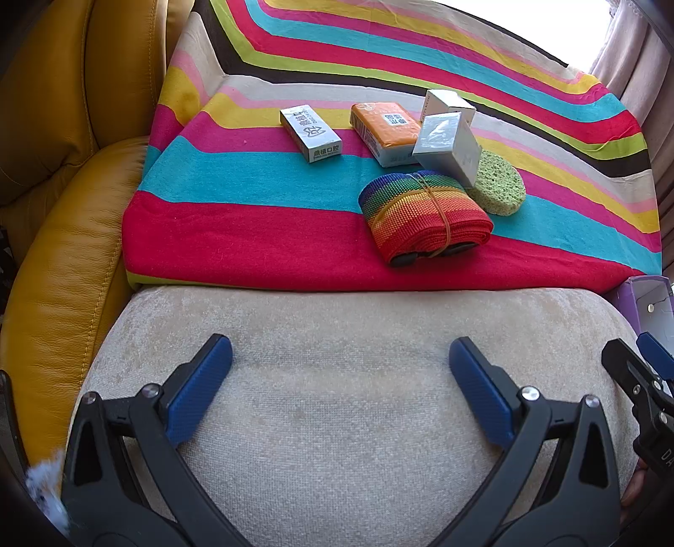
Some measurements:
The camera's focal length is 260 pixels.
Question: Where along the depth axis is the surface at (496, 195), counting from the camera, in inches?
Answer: 7.1

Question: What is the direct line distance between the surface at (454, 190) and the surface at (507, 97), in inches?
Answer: 16.8

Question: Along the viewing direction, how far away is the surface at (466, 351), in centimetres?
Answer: 10.0

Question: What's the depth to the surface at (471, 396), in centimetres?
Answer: 9.0

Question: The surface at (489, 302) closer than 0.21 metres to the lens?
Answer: Yes.

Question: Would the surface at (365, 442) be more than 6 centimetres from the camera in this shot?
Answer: Yes.

